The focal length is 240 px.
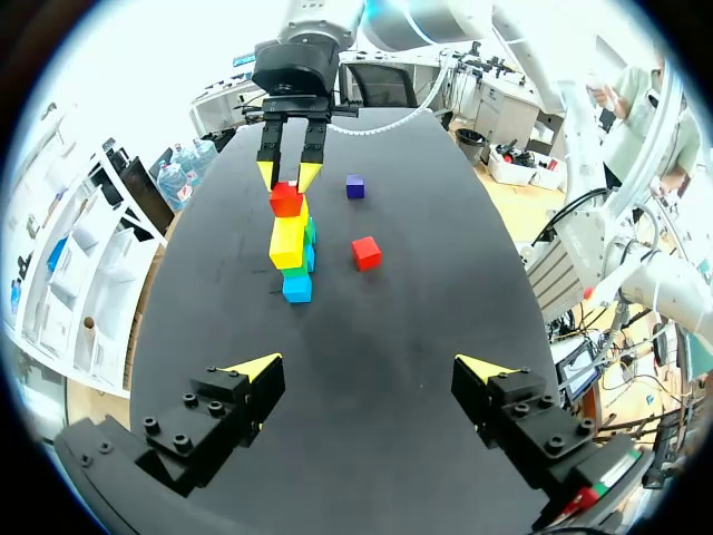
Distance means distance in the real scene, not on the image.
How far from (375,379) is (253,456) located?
0.185 metres

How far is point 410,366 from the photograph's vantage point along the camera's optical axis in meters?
0.256

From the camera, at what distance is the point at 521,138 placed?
57.46 inches

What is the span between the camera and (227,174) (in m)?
0.480

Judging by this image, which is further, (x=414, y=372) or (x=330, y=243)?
(x=330, y=243)

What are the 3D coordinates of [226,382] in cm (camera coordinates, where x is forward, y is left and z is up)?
(6.0, 4.6, -3.6)

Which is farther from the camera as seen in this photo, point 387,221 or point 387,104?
point 387,104

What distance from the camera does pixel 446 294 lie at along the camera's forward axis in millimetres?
304

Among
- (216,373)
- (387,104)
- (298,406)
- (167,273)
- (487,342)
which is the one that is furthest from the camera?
(387,104)

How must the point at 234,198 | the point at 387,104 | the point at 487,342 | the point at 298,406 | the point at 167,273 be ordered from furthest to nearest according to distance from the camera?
the point at 387,104, the point at 234,198, the point at 167,273, the point at 487,342, the point at 298,406

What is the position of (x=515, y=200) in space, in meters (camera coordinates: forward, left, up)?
(1.537, -1.179, 0.580)

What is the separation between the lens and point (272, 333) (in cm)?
27.8

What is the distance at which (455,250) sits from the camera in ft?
1.121

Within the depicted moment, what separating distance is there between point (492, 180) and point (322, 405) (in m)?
2.037

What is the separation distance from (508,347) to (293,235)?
0.990ft

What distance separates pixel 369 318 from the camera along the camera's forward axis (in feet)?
0.949

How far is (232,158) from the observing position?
1.720 ft

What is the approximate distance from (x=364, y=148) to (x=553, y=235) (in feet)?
3.399

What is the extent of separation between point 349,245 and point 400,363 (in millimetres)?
185

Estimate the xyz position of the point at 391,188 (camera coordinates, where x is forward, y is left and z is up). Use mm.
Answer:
(418, -46, 157)

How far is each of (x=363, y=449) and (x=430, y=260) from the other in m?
0.266

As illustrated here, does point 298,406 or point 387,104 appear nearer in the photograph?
point 298,406

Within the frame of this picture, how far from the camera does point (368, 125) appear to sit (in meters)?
0.578
